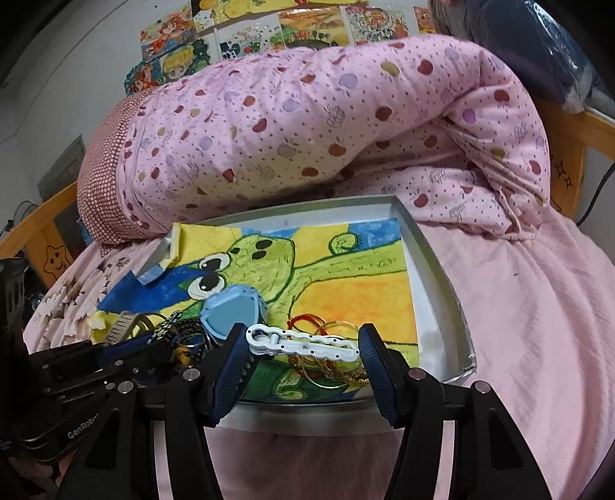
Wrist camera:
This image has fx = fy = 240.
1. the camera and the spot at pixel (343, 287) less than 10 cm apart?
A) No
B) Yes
A
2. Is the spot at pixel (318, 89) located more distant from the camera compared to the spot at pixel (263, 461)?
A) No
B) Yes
B
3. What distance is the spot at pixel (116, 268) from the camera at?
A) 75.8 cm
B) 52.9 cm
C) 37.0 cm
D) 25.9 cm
C
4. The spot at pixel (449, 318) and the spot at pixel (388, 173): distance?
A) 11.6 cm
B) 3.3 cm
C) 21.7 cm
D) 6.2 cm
C
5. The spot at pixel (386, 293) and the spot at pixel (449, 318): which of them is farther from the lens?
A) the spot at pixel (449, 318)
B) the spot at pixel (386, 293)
B
